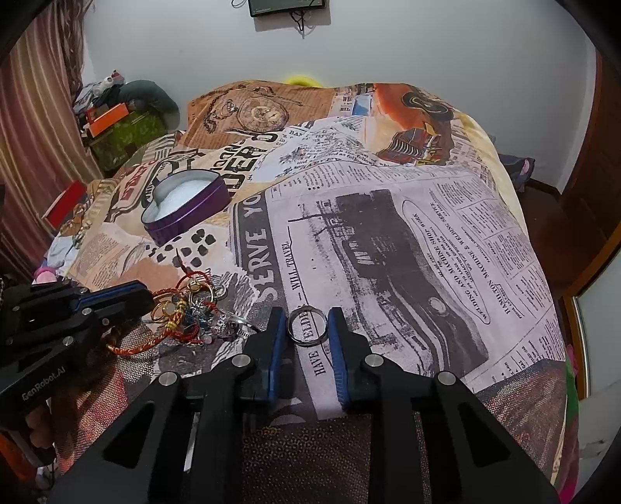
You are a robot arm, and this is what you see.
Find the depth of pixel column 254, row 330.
Estimated at 123mm.
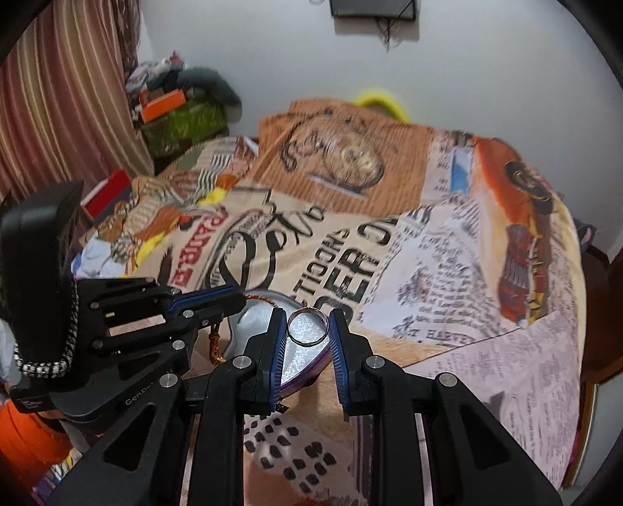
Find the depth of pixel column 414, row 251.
Estimated at 268mm.
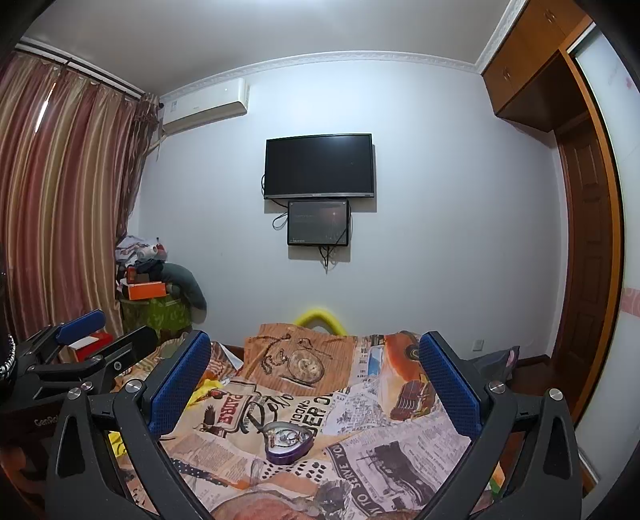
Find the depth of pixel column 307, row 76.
Estimated at 1558mm.
